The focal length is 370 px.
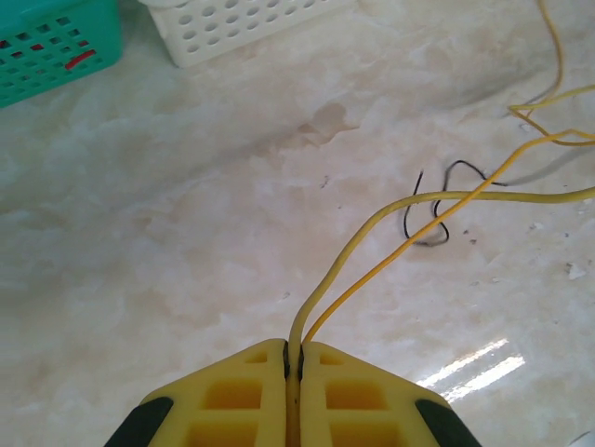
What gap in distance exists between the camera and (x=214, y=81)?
0.880 ft

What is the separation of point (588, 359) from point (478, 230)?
4.75 inches

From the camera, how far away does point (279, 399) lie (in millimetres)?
64

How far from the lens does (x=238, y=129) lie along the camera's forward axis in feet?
0.867

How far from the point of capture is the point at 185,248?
9.79 inches

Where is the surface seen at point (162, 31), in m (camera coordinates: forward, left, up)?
(0.215, 0.077, 0.116)

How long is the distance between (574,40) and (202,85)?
306 millimetres

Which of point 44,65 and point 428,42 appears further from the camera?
point 428,42

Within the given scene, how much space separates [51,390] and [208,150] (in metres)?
0.186

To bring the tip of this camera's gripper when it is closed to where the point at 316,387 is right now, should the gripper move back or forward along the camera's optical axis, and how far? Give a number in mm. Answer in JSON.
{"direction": "back", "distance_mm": 25}

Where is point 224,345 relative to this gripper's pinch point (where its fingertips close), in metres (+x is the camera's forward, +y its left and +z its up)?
(0.148, 0.045, -0.044)

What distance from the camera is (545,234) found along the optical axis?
0.273 meters

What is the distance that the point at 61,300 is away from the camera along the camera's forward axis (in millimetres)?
237

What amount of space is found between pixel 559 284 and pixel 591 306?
29mm

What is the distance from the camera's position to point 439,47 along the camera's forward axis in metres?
0.289

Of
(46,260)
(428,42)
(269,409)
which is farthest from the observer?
(428,42)

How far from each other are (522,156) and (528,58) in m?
0.086

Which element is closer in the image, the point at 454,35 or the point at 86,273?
the point at 86,273

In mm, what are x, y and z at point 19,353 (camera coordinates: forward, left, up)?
(230, 173, -81)

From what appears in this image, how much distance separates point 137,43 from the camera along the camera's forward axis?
26.7 centimetres

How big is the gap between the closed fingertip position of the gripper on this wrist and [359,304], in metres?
0.167

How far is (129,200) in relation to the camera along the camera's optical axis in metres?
0.250

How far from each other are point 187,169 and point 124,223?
0.056m

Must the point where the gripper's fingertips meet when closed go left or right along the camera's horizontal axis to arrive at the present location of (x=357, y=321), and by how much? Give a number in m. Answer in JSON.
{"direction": "right", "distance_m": 0.045}

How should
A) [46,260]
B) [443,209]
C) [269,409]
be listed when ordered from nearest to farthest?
1. [269,409]
2. [46,260]
3. [443,209]

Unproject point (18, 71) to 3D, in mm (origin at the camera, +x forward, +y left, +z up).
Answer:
(213, 161, 91)

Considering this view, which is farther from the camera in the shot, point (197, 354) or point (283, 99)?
point (283, 99)
